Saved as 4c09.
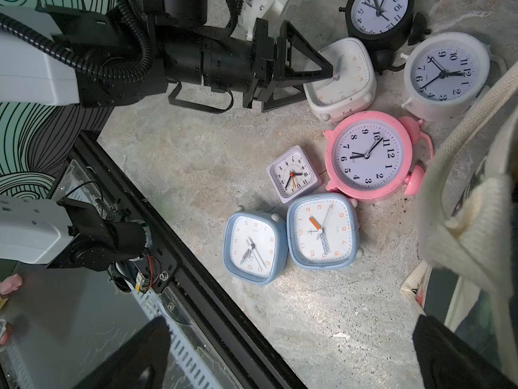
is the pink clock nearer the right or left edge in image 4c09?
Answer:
Right
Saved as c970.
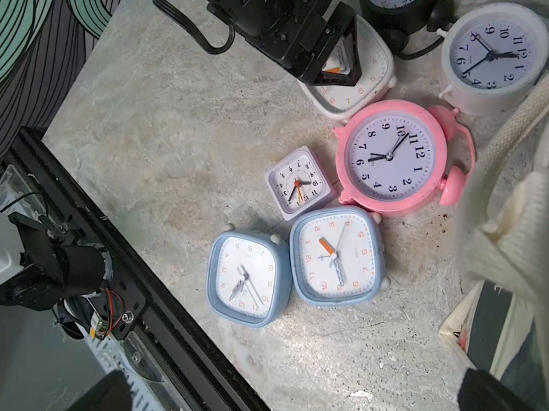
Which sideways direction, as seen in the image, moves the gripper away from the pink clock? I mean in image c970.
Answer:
Left
